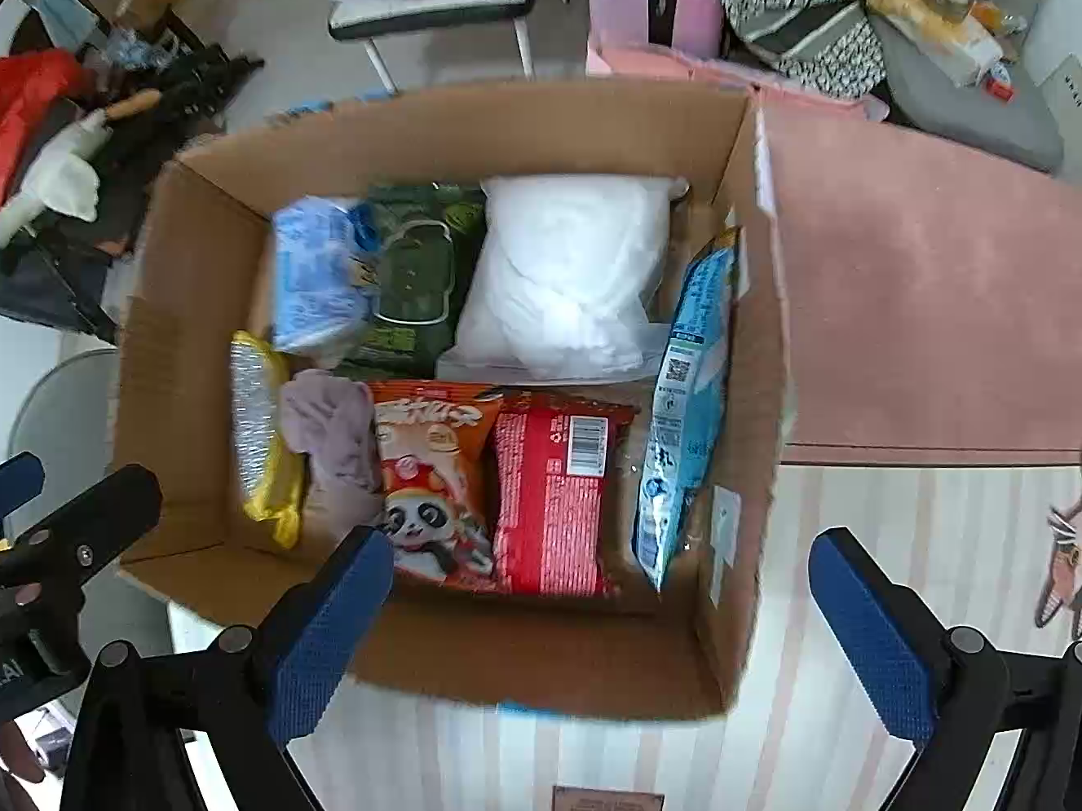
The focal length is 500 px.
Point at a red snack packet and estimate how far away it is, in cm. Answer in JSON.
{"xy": [554, 442], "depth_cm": 23.9}
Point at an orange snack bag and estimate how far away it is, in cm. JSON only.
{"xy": [432, 427], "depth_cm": 22.7}
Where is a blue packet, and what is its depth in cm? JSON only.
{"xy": [682, 435], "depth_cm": 22.2}
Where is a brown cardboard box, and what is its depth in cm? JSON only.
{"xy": [673, 659], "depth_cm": 20.2}
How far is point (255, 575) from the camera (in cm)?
23.6
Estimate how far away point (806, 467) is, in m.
0.270
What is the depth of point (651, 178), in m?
0.243
